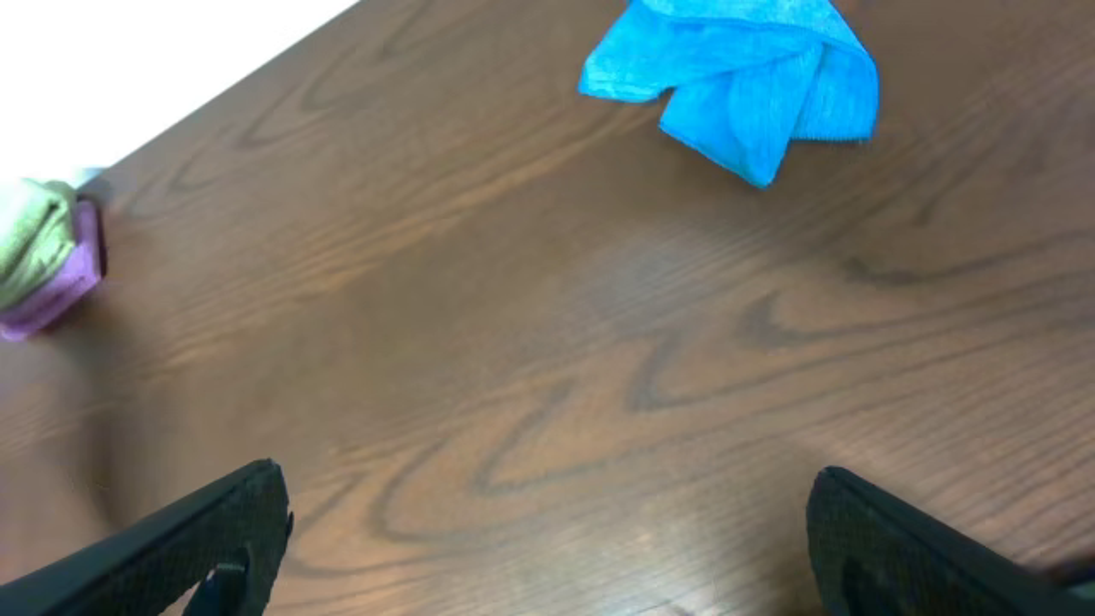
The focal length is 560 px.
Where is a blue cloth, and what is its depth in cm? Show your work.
Location: (765, 62)
Edges: (584, 93), (878, 93)
Apparent span = 878 - 584 = 294 px
True span ~ 22.6 cm
Depth = focal length * true span / apparent span = 560 * 22.6 / 294 = 43.0 cm
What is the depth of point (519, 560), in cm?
39.5
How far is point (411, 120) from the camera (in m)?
0.558
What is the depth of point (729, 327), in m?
0.390
